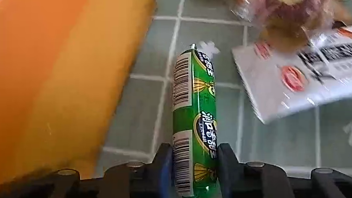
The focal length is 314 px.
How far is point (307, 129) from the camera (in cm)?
17.7
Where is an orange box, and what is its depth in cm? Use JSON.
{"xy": [30, 48], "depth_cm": 9.3}
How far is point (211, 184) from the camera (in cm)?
13.4
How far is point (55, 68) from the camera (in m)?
0.110
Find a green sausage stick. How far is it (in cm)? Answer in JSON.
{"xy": [194, 107], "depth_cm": 14.9}
